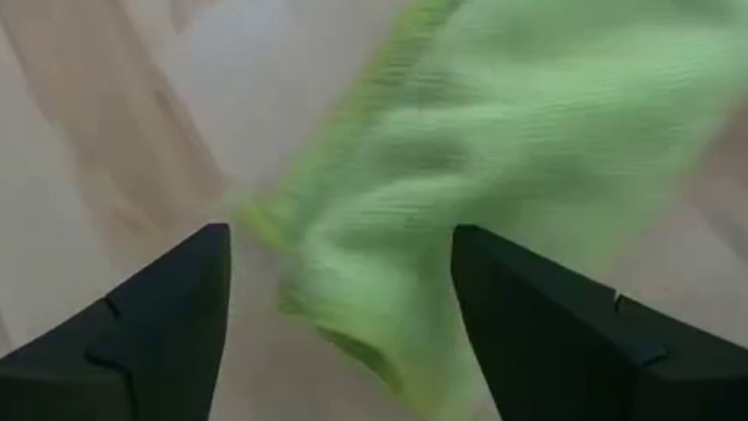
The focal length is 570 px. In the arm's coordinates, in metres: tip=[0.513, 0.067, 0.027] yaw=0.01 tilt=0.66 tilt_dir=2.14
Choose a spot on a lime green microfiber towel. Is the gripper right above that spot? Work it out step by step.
Lime green microfiber towel: pixel (617, 2)
Spot straight below the gripper: (391, 254)
Error right in the picture ≈ 0.052 m
Error up in the picture ≈ 0.054 m
Picture right, in the arm's axes = (cos(yaw), sin(yaw)) = (cos(0.01), sin(0.01)) = (1.000, 0.010)
Picture up, in the arm's axes = (-sin(yaw), cos(yaw)) = (-0.010, 1.000)
Move = error right × picture right + error up × picture up = 0.052 × (1.000, 0.010) + 0.054 × (-0.010, 1.000) = (0.051, 0.055) m
Target = tip + move = (0.513, 0.067) + (0.051, 0.055) = (0.564, 0.122) m
Length of the move = √(0.051² + 0.055²) = 0.075 m
Lined up (within 0.02 m)? 0.075 ≥ 0.02, so no
